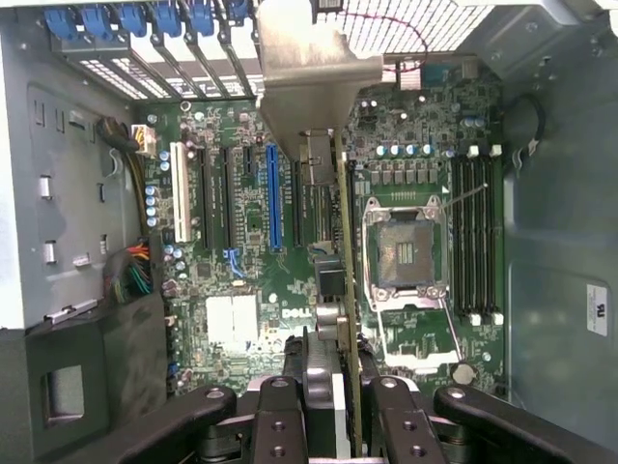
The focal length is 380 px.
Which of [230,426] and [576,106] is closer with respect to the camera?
[230,426]

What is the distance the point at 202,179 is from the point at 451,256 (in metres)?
0.232

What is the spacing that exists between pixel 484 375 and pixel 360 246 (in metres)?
0.167

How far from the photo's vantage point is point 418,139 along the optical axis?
0.338 meters

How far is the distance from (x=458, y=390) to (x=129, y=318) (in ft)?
0.756

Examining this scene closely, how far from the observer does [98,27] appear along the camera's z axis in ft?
0.707

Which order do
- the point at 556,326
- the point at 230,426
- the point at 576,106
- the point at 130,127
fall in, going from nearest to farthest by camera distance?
the point at 230,426
the point at 576,106
the point at 556,326
the point at 130,127

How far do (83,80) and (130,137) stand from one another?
0.071 m

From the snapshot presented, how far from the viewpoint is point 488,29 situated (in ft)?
0.846

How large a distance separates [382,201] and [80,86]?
9.77 inches

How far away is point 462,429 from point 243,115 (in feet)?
0.990

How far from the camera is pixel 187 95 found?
0.322 metres

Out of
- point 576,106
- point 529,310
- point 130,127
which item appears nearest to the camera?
point 576,106

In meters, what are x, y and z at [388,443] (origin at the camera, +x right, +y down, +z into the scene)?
(0.017, 0.043, 0.078)

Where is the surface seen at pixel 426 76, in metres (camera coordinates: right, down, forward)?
(0.103, -0.139, 0.329)

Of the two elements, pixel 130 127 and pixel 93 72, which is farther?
pixel 130 127

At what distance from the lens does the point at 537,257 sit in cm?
29.8

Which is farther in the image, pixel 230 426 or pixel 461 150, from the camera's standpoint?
pixel 461 150

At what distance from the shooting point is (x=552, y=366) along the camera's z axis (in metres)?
0.281

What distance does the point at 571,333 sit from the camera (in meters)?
0.261

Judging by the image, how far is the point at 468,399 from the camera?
97 millimetres

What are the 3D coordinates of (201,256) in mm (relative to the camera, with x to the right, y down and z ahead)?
(-96, 18, 341)

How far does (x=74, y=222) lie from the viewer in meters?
0.248
